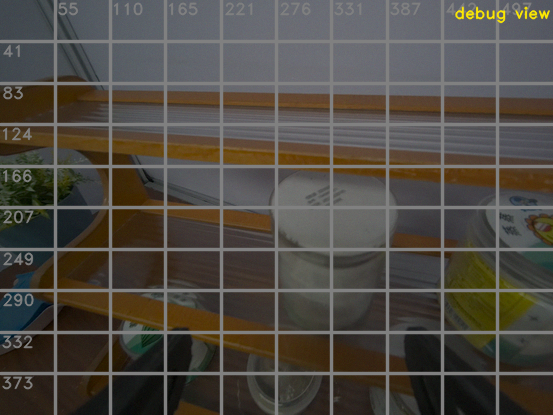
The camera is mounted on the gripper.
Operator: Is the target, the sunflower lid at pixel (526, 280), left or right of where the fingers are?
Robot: right
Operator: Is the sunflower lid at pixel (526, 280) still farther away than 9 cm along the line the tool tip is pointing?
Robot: no
